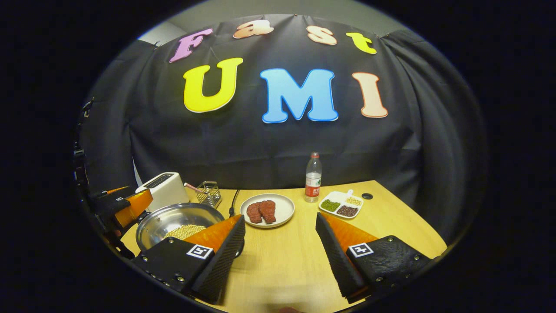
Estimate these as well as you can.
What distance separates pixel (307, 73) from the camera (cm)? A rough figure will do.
54 centimeters
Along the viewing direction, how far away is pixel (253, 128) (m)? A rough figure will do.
0.61 meters
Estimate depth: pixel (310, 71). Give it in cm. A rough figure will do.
53 centimeters
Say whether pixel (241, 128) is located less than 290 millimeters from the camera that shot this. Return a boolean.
false
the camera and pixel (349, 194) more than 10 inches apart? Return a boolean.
true
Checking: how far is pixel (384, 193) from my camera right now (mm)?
505 millimeters
